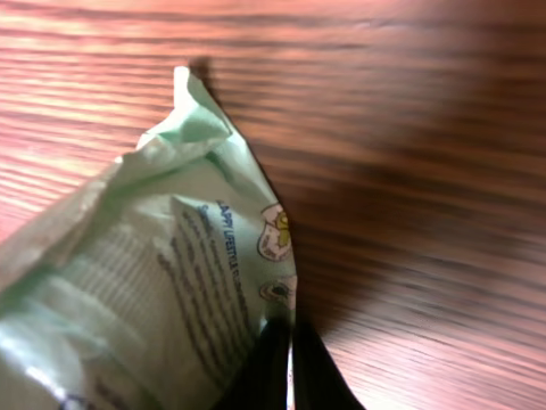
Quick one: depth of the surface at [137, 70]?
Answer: 2.6 inches
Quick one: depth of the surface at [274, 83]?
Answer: 2.2 inches
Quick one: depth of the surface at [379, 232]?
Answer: 2.6 inches
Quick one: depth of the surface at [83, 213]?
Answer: 2.5 inches
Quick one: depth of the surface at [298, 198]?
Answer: 2.7 inches
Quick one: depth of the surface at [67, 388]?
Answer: 2.1 inches
